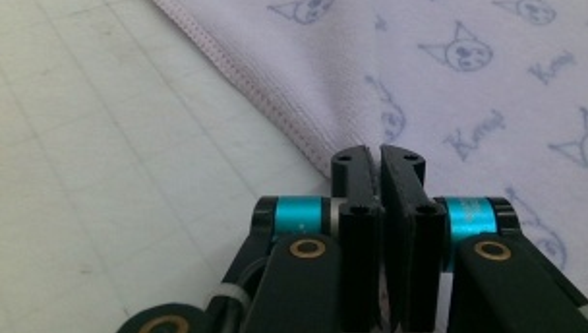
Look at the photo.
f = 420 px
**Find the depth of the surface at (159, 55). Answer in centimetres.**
14.8 cm

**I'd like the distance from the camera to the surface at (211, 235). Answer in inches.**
4.4 in

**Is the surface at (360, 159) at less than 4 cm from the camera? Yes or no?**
No

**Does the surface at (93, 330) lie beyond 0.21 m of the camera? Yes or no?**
No

